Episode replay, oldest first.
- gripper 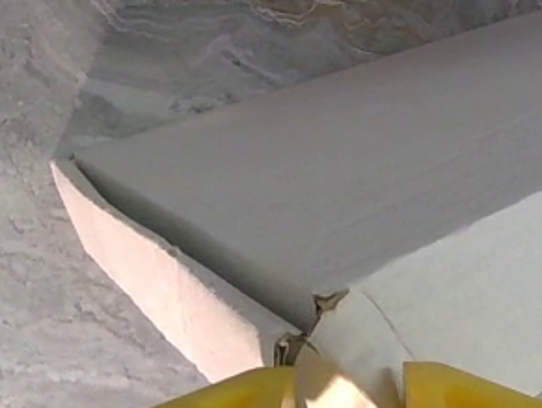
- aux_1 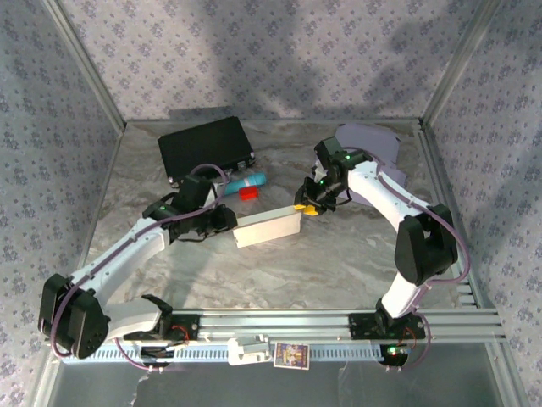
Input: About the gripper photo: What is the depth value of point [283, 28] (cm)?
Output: 22.6 centimetres
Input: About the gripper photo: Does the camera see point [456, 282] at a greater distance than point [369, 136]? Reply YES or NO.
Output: NO
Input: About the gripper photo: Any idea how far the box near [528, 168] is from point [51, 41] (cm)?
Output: 13.1 centimetres
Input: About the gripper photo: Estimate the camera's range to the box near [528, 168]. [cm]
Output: 12.1 centimetres
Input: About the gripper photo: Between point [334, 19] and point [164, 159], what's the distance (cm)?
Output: 8.8 centimetres
